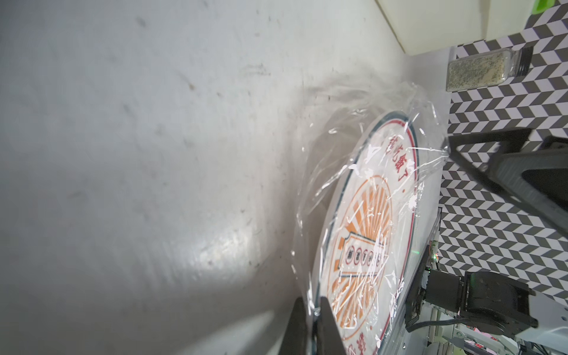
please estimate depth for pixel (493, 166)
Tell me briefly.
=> About 14.7 cm from the camera.
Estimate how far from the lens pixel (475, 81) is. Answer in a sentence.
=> It's 36.1 cm away.
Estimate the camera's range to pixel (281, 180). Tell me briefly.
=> Close to 7.9 cm.
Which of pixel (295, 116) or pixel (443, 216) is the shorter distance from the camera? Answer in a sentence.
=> Pixel (295, 116) is closer to the camera.
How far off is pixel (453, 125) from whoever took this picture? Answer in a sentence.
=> Its depth is about 56.5 cm.
